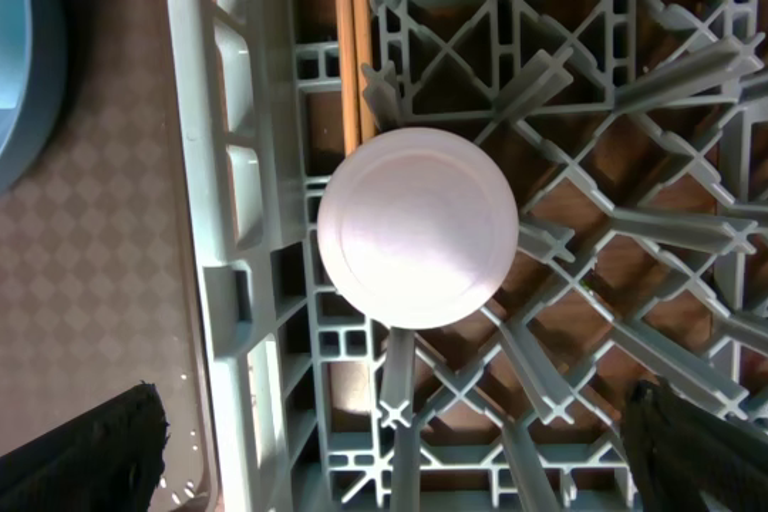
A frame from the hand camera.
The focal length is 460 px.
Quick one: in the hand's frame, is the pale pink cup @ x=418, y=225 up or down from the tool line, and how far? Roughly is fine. 26 mm up.
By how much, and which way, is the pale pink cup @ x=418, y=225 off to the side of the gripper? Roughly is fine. 10 mm to the right.
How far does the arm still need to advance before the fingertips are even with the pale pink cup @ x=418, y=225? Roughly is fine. ~47 mm.
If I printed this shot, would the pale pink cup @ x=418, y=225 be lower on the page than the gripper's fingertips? No.
